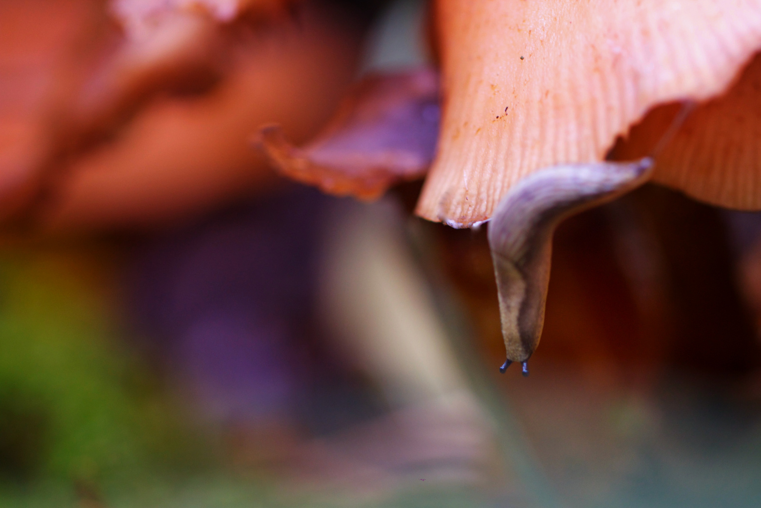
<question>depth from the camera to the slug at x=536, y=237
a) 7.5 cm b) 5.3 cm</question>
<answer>a)</answer>
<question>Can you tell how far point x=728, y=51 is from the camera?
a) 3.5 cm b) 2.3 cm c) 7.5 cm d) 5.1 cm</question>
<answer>c)</answer>
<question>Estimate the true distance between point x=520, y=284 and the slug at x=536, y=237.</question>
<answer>0.5 cm.</answer>
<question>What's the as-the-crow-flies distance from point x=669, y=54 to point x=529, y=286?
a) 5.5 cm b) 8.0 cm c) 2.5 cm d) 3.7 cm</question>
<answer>c)</answer>
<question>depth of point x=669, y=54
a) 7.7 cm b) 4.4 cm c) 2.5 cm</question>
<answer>a)</answer>
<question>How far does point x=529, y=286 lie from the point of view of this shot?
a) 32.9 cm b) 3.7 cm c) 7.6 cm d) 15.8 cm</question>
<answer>c)</answer>
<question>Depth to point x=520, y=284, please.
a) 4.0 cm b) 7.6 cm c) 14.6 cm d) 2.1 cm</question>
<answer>b)</answer>
